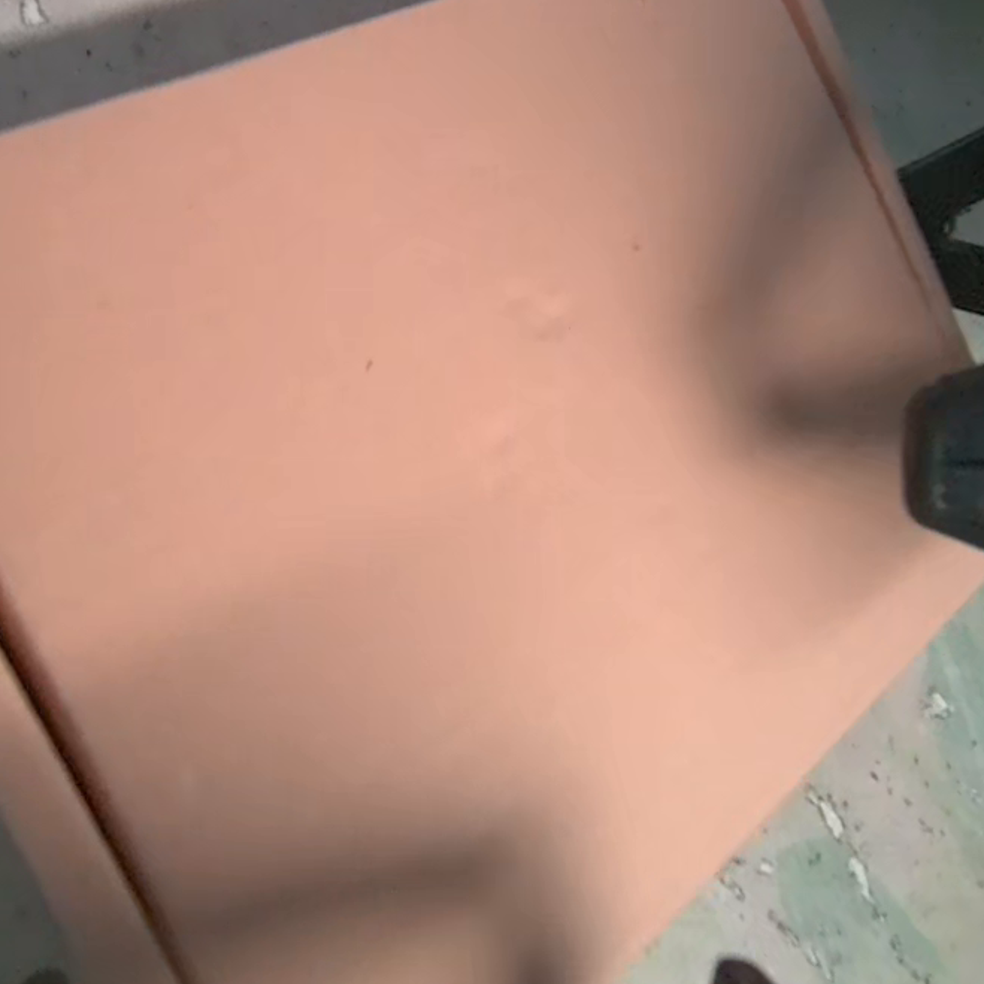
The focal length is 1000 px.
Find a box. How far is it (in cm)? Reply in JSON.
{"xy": [347, 396], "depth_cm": 11.0}
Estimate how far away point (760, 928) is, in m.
0.179
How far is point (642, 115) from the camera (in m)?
0.139
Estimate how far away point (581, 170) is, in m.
0.132
